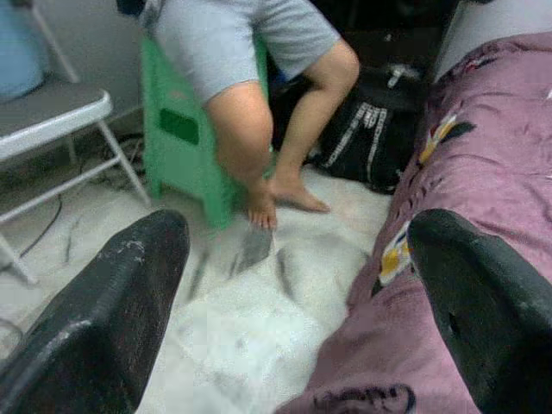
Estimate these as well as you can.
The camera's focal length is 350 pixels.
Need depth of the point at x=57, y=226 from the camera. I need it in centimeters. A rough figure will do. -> Around 105 cm.
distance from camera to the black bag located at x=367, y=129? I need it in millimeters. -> Close to 1211 mm.
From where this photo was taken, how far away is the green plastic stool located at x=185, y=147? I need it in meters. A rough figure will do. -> About 0.99 m.
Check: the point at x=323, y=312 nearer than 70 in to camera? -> yes
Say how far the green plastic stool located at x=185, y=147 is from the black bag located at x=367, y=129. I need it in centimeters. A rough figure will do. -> Roughly 62 cm in a straight line.
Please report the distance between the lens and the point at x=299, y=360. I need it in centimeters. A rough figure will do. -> It's 84 cm away.
